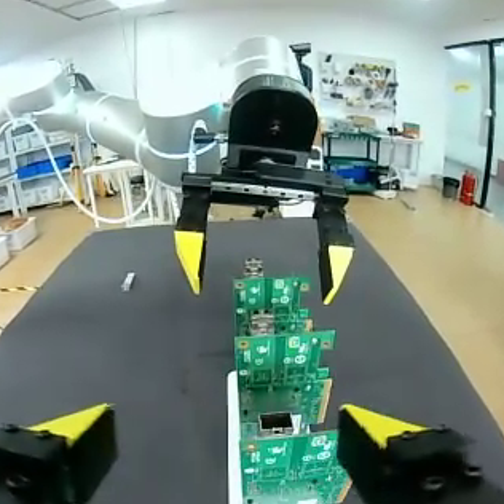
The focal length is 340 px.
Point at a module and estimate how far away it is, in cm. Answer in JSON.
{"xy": [294, 477], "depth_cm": 16.4}
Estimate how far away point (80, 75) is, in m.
3.235
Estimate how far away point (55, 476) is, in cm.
6.3
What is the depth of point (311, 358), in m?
0.218
